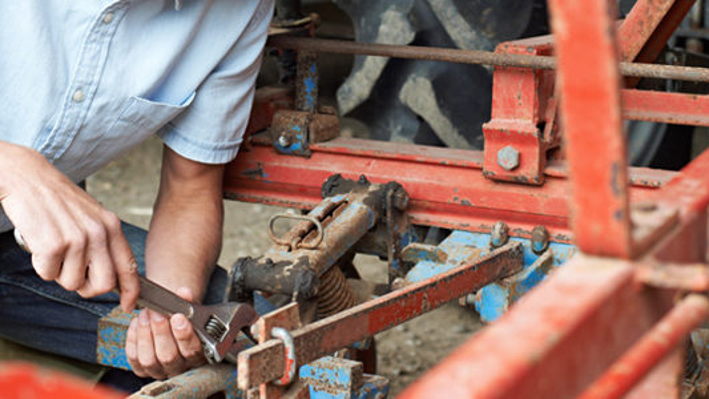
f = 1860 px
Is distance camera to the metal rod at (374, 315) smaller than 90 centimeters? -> no
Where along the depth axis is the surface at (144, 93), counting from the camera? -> around 244 centimeters
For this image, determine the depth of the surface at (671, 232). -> around 156 centimeters
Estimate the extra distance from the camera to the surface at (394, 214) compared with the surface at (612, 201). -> around 109 centimeters
